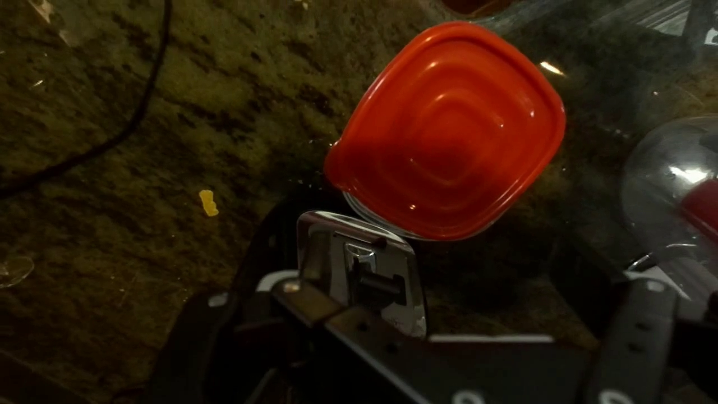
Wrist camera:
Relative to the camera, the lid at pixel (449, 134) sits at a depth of 0.32 metres.
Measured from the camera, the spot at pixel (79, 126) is 0.37 metres away.
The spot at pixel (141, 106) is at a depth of 0.37 metres.
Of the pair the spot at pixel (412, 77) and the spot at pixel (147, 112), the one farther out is the spot at pixel (147, 112).
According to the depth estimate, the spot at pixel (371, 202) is 0.33 metres from the camera.
